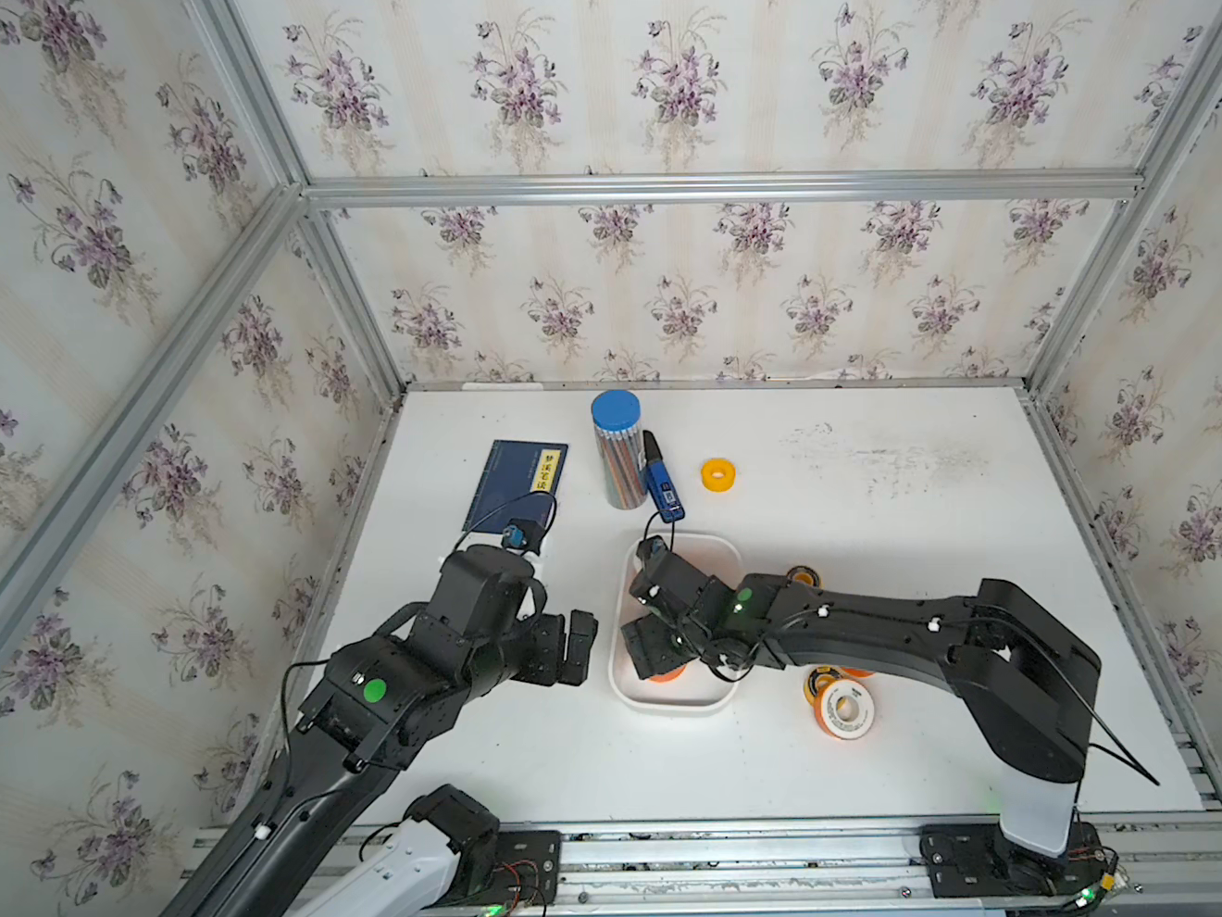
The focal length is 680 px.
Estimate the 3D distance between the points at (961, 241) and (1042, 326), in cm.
25.6
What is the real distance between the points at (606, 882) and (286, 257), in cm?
92.4
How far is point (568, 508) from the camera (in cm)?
107.0
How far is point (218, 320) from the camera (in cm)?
76.5
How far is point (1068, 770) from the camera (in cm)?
47.6
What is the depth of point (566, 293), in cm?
113.6
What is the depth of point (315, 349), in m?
1.038
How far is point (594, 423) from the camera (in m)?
0.927
